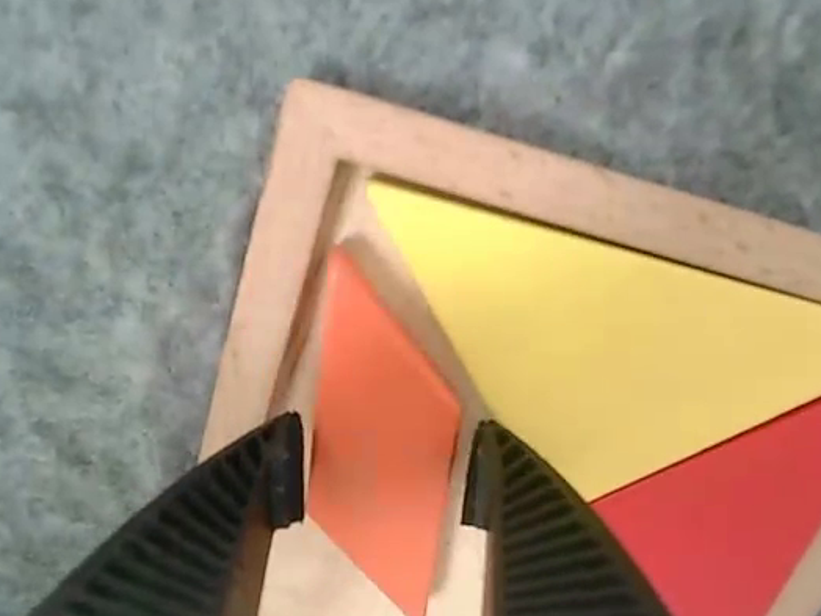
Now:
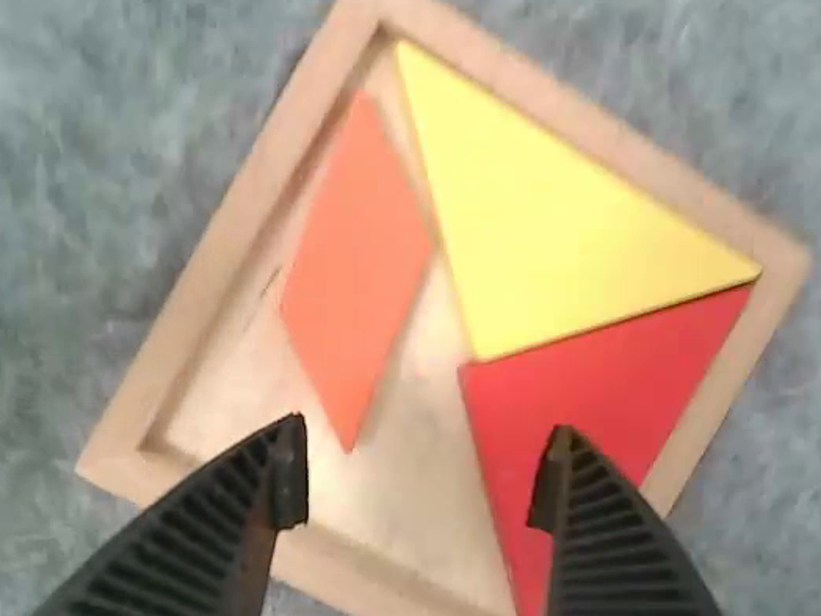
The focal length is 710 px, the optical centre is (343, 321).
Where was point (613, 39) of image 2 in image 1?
[674, 66]
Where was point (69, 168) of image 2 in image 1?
[41, 398]
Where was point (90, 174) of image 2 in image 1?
[64, 399]
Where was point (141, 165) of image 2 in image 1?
[114, 377]
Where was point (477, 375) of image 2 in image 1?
hidden
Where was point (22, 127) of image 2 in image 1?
out of view
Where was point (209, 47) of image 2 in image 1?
[143, 229]
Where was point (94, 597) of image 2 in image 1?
on the gripper
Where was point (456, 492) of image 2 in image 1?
out of view
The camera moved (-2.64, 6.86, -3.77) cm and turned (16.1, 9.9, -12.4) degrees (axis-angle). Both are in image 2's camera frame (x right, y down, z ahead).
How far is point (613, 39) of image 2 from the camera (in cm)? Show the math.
Match in image 1: (674, 66)
Lens distortion: small
Corrected for the turn = (674, 66) rotated by (-16.1, -9.9, 12.4) degrees = (545, 339)
Shift in y = 339 - 39 = 300 px
Pixels from centre = 339 - 321 = 18 px
Depth = (focal length * move down - pixels from centre * move ahead) / shift = (710 * 6.86 - 18 * (-3.77)) / 300 = (4870.6 - (-67.86)) / 300 = 4938.46 / 300 = 16.5 cm
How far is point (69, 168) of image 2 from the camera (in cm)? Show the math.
Match in image 1: (41, 398)
Lens distortion: small
Corrected for the turn = (41, 398) rotated by (-16.1, -9.9, 12.4) degrees = (-178, 534)
Shift in y = 534 - 168 = 366 px
Pixels from centre = 534 - 321 = 213 px
Depth = (focal length * move down - pixels from centre * move ahead) / shift = (710 * 6.86 - 213 * (-3.77)) / 366 = (4870.6 - (-803.01)) / 366 = 5673.61 / 366 = 15.5 cm
